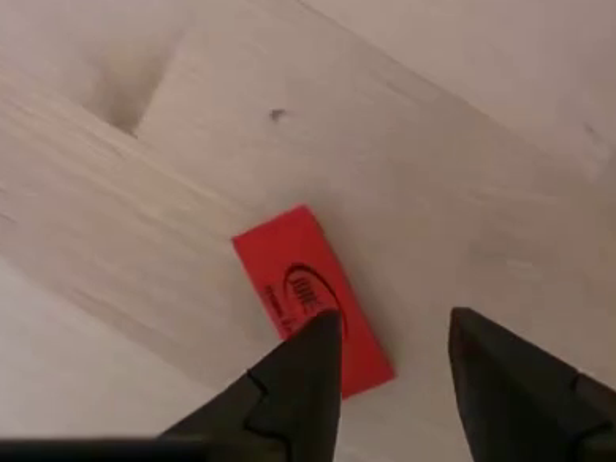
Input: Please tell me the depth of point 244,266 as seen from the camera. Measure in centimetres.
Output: Approx. 12.2 cm.
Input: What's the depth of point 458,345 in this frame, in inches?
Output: Approx. 3.8 in.
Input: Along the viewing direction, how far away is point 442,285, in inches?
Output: Approx. 4.8 in.
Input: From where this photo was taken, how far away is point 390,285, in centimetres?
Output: Approx. 12.3 cm.
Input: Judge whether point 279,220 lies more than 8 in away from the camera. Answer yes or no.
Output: No.
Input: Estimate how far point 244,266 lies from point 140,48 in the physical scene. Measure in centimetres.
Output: Approx. 5.7 cm.
